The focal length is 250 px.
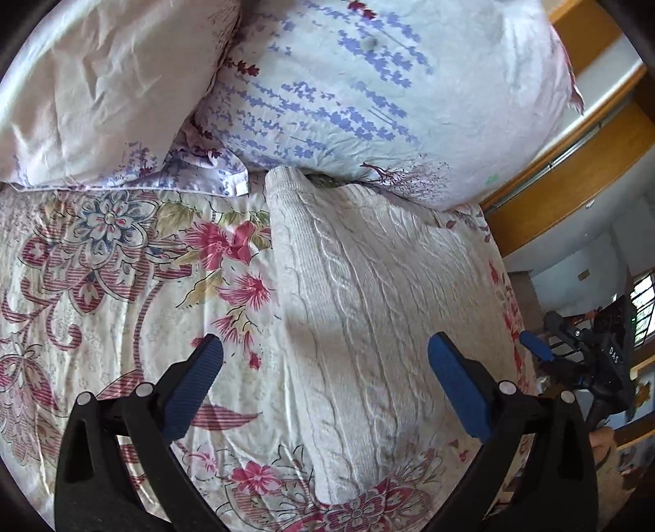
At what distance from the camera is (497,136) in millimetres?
175

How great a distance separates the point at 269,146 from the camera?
17.5cm

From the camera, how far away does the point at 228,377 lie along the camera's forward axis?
0.447 feet

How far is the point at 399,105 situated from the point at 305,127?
0.237 ft

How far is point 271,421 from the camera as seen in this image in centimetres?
13.5

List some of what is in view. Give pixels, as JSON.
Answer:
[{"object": "cream cable-knit sweater", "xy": [368, 303]}]

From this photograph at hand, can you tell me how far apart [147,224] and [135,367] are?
9.7 centimetres

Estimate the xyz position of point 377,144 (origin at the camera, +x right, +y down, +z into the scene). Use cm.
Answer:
(4.2, -10.1, 18.5)

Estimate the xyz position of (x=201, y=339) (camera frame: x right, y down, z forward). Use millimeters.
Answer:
(-76, 43, 136)

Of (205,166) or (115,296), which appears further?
(205,166)

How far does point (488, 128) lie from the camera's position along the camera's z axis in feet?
0.548

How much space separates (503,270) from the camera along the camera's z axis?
432mm

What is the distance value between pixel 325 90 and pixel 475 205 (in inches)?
18.14

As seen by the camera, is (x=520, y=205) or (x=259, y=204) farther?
(x=520, y=205)

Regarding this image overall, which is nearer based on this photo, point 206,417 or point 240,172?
point 206,417

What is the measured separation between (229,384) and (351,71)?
8.45 inches

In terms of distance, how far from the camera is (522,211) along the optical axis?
1.178 meters

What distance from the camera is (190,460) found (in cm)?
9.9
